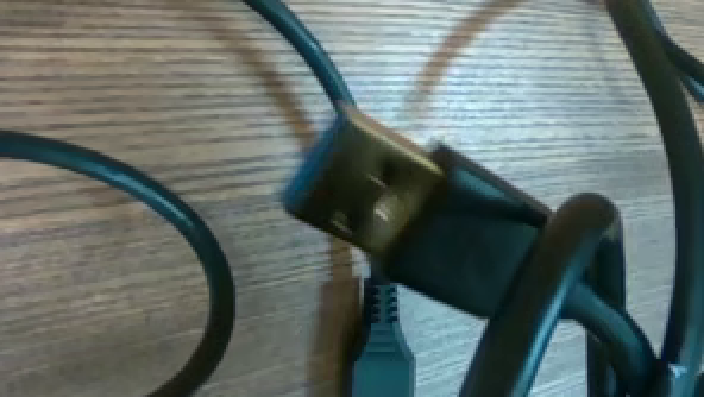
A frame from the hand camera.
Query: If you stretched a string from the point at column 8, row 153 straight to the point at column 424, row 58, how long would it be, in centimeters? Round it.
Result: about 12 centimeters
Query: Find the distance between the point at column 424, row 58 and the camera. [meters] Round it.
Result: about 0.23 meters
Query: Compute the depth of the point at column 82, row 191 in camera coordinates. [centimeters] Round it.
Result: about 18 centimeters
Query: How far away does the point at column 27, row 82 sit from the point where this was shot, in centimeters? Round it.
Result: about 17 centimeters
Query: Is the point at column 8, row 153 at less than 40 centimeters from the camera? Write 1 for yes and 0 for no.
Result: 1
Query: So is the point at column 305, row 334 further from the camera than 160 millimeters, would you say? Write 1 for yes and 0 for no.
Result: 1
